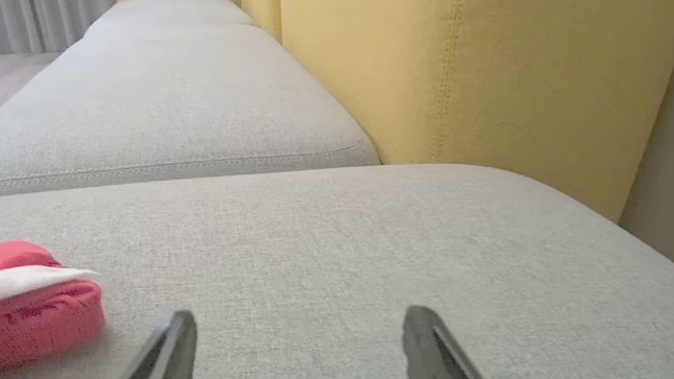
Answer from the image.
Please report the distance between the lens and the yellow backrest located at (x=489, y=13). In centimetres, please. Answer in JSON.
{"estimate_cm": 57.1}
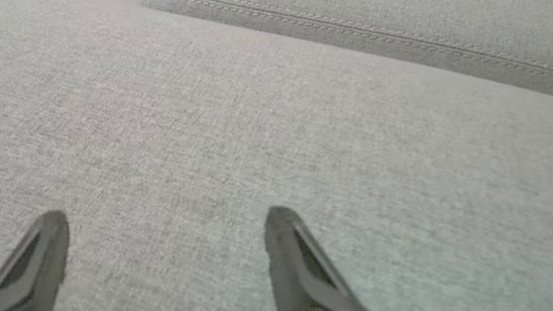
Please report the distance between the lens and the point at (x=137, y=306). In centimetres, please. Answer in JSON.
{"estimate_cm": 10.4}
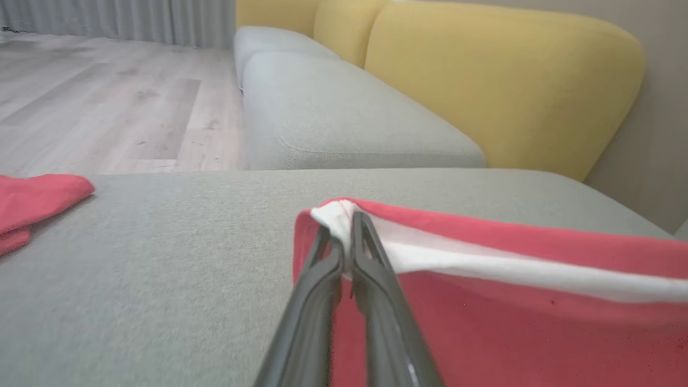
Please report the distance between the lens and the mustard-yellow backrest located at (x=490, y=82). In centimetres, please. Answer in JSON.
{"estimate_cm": 80.5}
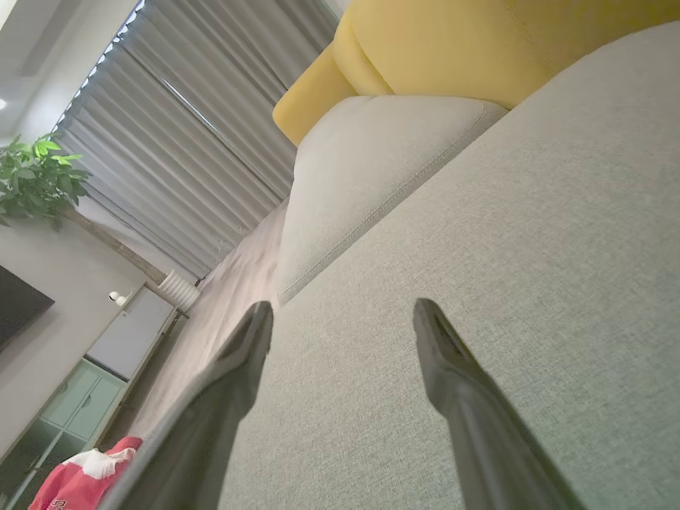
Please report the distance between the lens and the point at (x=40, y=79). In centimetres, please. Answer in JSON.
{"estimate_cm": 331.7}
